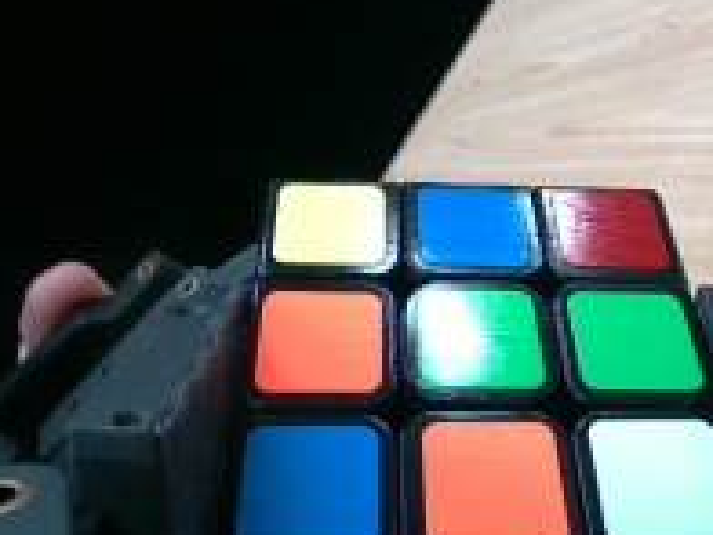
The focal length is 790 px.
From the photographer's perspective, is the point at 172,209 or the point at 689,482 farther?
the point at 172,209

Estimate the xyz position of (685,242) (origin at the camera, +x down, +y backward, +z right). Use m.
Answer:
(-0.009, -0.285, 0.121)

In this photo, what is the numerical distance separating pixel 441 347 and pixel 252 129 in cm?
109.9

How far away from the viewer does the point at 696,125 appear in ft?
1.046

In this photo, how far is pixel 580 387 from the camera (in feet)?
0.291

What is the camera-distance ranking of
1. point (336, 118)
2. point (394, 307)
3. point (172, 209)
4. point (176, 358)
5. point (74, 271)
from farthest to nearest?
point (336, 118)
point (172, 209)
point (74, 271)
point (394, 307)
point (176, 358)

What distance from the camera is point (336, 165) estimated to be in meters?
1.215

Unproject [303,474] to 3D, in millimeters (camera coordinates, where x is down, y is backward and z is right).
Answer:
(22, -83, -5)

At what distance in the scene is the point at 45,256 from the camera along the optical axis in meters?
1.065

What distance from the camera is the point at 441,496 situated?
0.266ft

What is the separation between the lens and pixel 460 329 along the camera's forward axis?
0.095 m

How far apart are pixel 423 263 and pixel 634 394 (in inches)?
1.22

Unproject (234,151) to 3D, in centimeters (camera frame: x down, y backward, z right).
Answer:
(-16.6, -115.0, -17.2)

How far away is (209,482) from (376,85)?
120.0 cm

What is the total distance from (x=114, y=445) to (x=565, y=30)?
0.447m

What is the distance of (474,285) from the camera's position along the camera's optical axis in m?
0.099

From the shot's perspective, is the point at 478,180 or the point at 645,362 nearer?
the point at 645,362

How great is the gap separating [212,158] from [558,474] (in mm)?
1093

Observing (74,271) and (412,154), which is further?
(412,154)

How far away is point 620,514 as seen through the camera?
79 mm

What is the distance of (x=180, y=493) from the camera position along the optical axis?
0.228ft

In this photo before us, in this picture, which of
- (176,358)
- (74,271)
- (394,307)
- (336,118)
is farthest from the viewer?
(336,118)

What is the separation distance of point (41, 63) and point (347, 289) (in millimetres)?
1061
